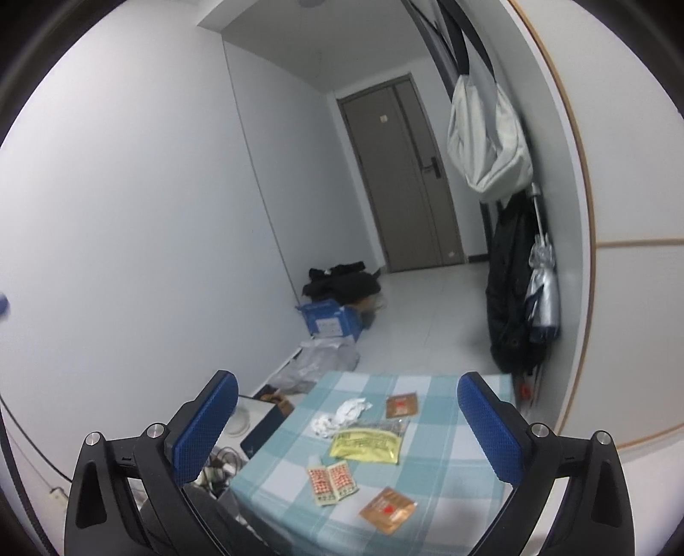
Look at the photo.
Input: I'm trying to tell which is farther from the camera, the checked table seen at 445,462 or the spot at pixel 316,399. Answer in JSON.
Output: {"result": "spot at pixel 316,399"}
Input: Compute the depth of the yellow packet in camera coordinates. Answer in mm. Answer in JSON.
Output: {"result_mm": 382}
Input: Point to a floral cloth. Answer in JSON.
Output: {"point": null}
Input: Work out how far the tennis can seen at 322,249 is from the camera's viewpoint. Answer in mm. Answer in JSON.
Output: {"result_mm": null}
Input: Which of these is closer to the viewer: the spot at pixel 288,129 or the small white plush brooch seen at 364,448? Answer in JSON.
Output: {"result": null}
